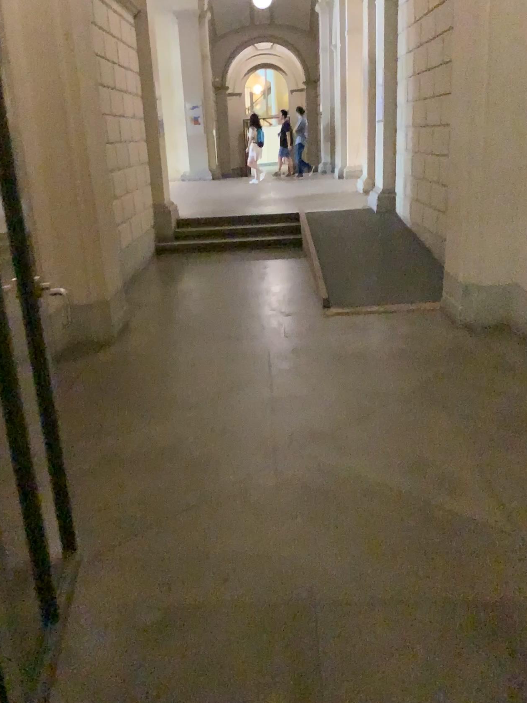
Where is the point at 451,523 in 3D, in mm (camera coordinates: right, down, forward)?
(721, 657, 2568)

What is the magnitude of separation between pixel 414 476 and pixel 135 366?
2250 millimetres

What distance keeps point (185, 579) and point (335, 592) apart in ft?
1.70

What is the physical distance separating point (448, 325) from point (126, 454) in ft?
9.04

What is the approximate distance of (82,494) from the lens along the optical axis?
9.54ft

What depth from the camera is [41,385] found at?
208 cm

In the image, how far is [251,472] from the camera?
306 centimetres

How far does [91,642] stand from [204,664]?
14.8 inches

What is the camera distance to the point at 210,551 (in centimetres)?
247

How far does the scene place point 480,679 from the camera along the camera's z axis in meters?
1.85

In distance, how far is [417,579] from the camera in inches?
88.9

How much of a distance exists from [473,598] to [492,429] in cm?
133

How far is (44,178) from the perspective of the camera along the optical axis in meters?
4.70

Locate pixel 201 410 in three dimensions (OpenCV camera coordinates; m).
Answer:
(-0.35, 0.33, 3.79)

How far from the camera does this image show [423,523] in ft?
8.46

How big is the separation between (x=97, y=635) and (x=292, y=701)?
0.66 m

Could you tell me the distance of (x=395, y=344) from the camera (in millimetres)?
4661

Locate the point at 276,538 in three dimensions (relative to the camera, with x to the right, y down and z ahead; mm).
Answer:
(49, 711, 2531)
